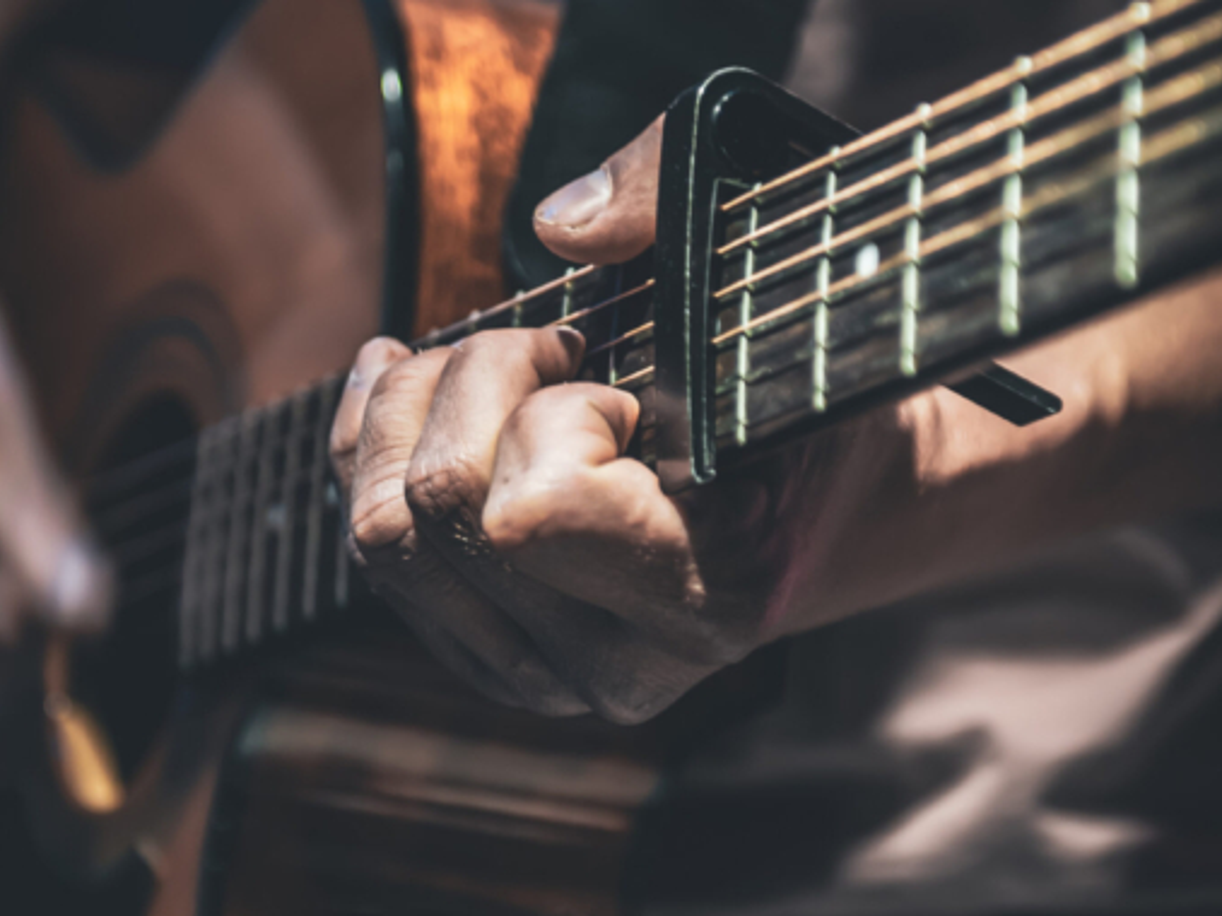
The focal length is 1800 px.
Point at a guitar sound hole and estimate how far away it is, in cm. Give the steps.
Pixel: (141, 579)
Endpoints: (121, 777), (160, 396)
Span in pixels = √((160 - 121)² + (777 - 396)²) = 383 px
True span ≈ 9.8 cm
Distance from the camera = focal length × true span / span in pixels = 1800 × 9.8 / 383 = 46.1 cm
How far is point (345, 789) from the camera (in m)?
0.357
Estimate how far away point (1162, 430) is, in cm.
29.8
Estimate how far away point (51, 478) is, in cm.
51.4
